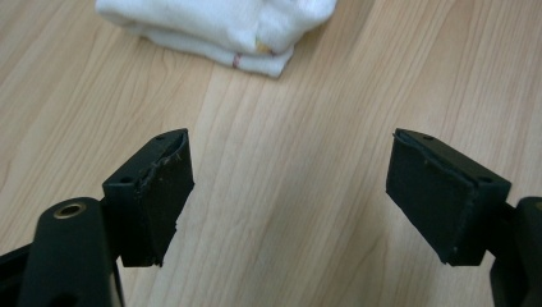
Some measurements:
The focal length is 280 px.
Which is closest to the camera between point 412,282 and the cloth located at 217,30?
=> Pretty sure it's point 412,282.
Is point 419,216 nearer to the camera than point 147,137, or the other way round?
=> Point 419,216 is nearer the lens.
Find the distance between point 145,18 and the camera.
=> About 166 millimetres.
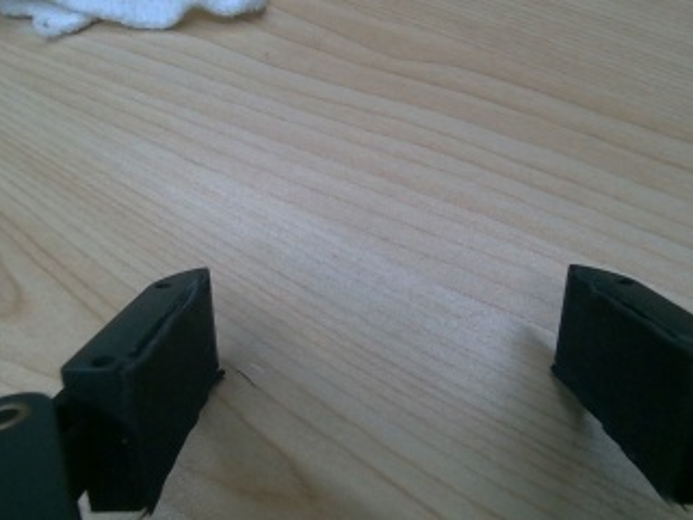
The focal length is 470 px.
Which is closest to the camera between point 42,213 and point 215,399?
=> Pretty sure it's point 215,399.
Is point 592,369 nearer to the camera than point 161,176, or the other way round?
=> Point 592,369 is nearer the lens.
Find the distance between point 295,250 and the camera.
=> About 120 millimetres.
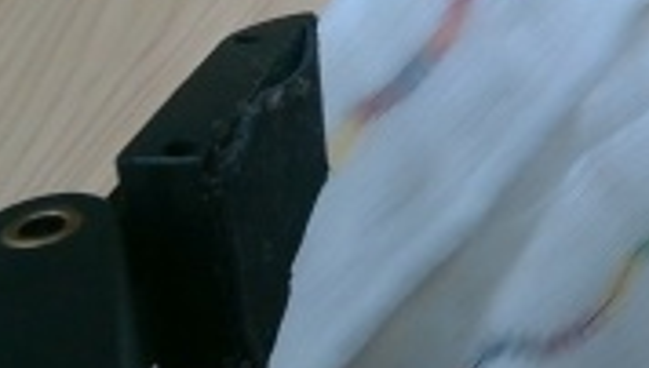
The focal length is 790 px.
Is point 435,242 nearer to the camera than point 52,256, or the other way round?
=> Point 52,256 is nearer the lens.
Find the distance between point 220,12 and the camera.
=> About 192 millimetres.
